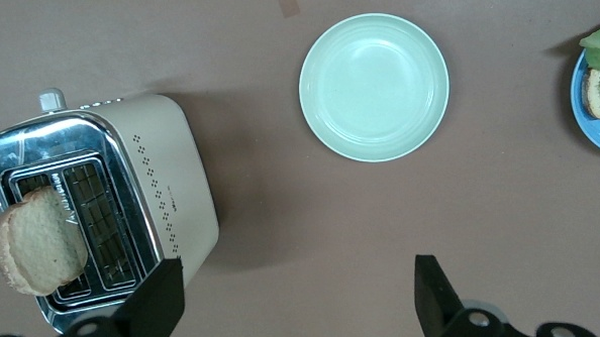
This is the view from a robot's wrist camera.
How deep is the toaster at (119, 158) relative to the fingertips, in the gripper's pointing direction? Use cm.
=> Approx. 23 centimetres
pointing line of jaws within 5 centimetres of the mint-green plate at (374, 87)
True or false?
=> False
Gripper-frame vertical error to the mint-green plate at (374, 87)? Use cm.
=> 7 centimetres up
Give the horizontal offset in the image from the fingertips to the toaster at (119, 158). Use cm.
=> 20 centimetres left
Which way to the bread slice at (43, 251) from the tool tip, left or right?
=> Left
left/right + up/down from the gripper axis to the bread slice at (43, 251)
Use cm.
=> 28 centimetres left, 9 centimetres down
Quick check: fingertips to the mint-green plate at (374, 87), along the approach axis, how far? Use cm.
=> Approx. 38 centimetres
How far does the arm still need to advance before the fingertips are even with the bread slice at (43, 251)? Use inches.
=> Approx. 9 inches
